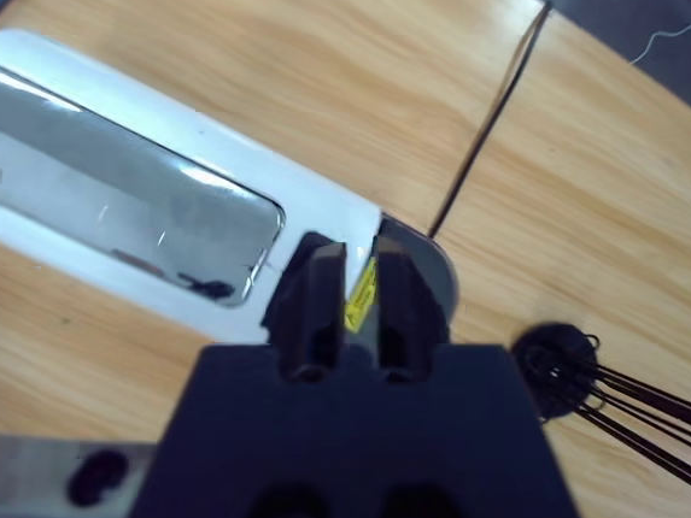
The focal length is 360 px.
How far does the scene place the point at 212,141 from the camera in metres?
0.160

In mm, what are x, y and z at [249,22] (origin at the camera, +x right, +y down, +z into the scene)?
(-94, -232, 357)

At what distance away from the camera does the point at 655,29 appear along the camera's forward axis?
3.867ft

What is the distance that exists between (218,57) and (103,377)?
33.6cm

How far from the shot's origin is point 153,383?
36.5cm

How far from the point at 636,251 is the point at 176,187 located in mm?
485

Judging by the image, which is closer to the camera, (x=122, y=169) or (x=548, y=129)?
(x=122, y=169)

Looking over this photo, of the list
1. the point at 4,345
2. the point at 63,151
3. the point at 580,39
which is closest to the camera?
the point at 63,151

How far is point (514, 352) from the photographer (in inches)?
15.44

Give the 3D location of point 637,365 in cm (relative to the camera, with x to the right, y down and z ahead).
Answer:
(35.2, 12.9, 41.4)

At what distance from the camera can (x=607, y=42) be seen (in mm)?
1166

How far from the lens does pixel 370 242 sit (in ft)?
0.539

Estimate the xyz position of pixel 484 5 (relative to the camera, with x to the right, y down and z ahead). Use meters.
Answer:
(0.147, -0.269, 0.375)

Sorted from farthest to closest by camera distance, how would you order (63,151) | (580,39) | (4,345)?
(580,39), (4,345), (63,151)

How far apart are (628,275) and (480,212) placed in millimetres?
200

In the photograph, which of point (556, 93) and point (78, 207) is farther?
point (556, 93)

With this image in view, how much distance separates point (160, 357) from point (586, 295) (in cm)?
46.9

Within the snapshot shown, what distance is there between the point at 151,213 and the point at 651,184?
0.511 metres

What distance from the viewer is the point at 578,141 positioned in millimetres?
393

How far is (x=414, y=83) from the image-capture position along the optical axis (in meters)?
0.374

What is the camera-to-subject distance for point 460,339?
0.394 meters

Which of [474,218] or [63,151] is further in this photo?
[474,218]

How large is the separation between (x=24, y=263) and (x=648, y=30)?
1.776 meters
